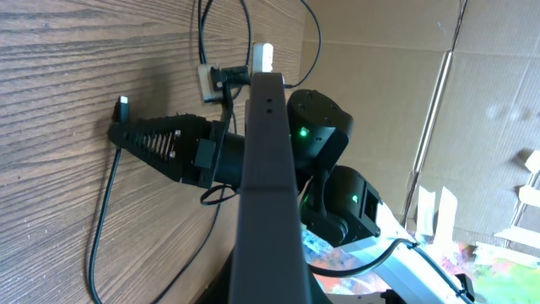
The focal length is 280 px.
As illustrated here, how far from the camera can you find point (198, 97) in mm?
418

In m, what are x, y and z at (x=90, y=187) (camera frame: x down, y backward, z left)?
(0.034, -0.271, 0.180)

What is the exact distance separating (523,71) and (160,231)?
999mm

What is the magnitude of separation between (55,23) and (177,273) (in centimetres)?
38.3

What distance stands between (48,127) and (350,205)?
286 millimetres

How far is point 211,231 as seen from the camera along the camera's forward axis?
0.535m

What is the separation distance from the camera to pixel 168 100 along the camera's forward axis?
0.356 meters

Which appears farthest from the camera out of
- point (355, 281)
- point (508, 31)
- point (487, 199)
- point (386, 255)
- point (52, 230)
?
point (355, 281)

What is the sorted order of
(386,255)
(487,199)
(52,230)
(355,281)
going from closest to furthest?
1. (52,230)
2. (386,255)
3. (487,199)
4. (355,281)

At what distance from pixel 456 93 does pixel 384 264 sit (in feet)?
2.370

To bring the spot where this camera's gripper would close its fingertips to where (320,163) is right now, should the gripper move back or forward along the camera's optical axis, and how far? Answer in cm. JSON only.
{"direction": "forward", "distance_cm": 18.1}

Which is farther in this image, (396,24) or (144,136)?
(396,24)

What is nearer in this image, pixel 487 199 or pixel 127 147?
pixel 127 147

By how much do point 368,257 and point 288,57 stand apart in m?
0.636

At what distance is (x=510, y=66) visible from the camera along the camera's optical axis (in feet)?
2.519

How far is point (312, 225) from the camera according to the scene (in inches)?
11.56

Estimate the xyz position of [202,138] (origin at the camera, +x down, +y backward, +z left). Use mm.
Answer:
(-13, -257, 64)

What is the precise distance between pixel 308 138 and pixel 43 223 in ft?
0.798

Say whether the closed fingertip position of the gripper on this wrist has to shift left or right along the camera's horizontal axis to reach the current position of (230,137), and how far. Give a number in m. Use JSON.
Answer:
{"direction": "left", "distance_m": 0.041}

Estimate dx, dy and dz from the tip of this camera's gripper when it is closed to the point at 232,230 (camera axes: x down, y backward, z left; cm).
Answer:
(14.5, -53.8, 8.8)

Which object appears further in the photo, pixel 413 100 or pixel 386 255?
pixel 413 100

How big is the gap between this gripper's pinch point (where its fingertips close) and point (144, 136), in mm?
216

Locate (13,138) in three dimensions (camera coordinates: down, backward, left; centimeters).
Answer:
(-1.0, -20.4, 19.3)

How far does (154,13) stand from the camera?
0.308 metres

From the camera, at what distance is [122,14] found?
0.888ft

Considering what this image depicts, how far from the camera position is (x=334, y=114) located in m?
0.262

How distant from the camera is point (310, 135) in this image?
0.248 meters
